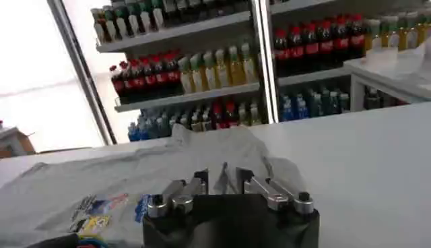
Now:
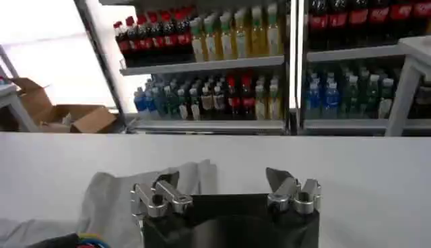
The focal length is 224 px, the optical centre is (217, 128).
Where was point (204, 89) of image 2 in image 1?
[193, 118]
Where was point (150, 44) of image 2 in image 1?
[143, 82]
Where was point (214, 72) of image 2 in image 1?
[200, 103]
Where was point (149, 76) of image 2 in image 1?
[139, 112]
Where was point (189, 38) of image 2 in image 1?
[178, 74]
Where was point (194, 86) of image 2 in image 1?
[183, 116]
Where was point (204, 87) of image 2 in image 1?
[193, 116]
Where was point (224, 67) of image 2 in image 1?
[210, 96]
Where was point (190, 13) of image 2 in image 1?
[177, 54]
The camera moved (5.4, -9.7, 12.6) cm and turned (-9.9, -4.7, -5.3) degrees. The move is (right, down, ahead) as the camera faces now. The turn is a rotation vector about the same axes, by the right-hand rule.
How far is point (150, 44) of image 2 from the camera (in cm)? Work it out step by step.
Match in image 1: (143, 82)
Lens distortion: small
Without the rotation = (143, 82) rotated by (9.9, 4.7, 5.3) degrees = (166, 35)
Shift in x = 166 − 150 = 16 px
Pixels from centre = 166 − 217 = -51 px
Depth = (focal length × move right − pixels from centre × move ahead) ÷ shift = (224 × 5.4 − (-51) × 12.6) ÷ 16 = (1209.6 − (-642.6)) ÷ 16 = 1852.2 ÷ 16 = 115.8 cm
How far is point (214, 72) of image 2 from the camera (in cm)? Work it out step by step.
Match in image 1: (200, 103)
Lens distortion: small
Without the rotation = (200, 103) rotated by (9.9, 4.7, 5.3) degrees = (222, 62)
Shift in y = 62 − 72 = -10 px
Pixels from centre = 62 − 128 = -66 px
Depth = (focal length × move down − pixels from centre × move ahead) ÷ shift = (224 × (-9.7) − (-66) × 12.6) ÷ (-10) = (-2172.8 − (-831.6)) ÷ (-10) = -1341.2 ÷ (-10) = 134.1 cm
